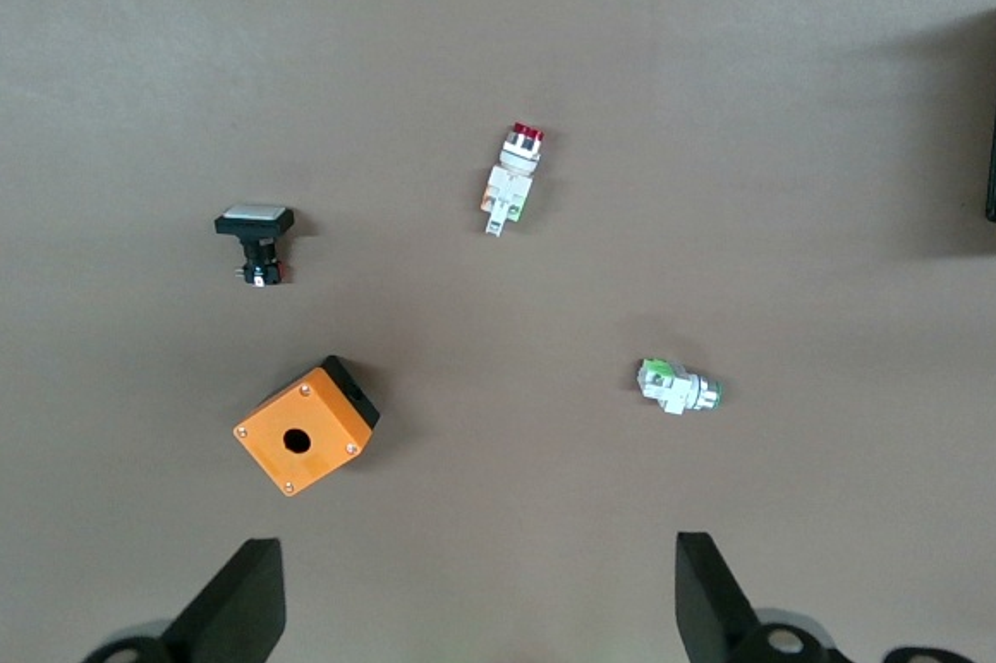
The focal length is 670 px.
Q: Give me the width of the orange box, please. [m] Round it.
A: 0.10 m
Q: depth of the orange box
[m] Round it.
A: 0.51 m
